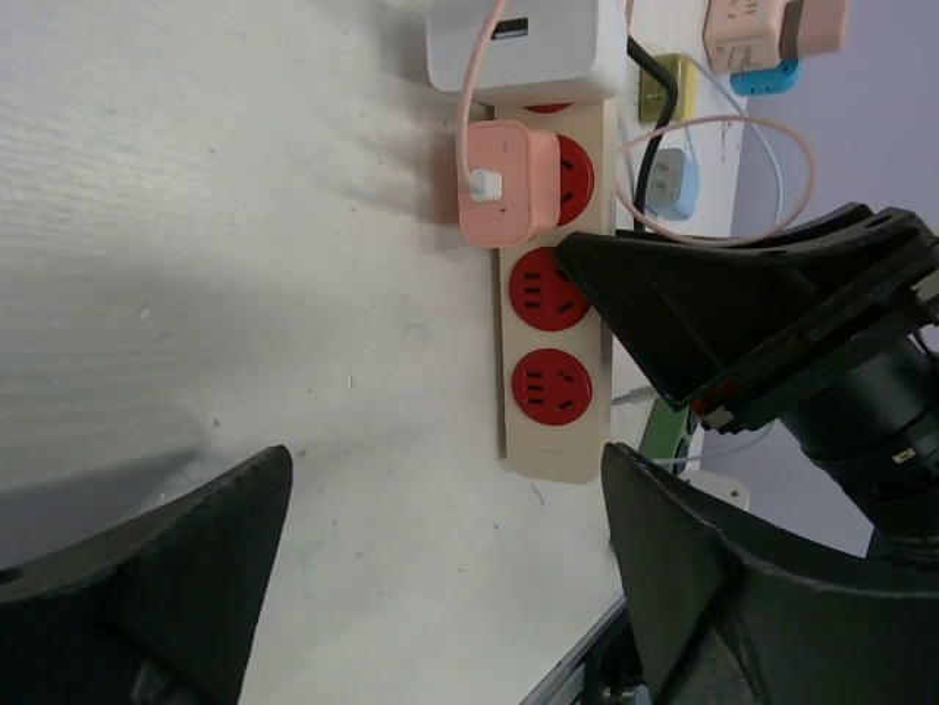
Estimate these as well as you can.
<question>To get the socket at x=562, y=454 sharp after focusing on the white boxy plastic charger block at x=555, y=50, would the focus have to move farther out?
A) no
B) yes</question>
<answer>B</answer>
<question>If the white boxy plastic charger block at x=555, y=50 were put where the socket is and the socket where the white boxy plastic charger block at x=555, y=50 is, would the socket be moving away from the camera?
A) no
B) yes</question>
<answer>A</answer>
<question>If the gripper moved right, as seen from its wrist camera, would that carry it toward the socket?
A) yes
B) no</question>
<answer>A</answer>
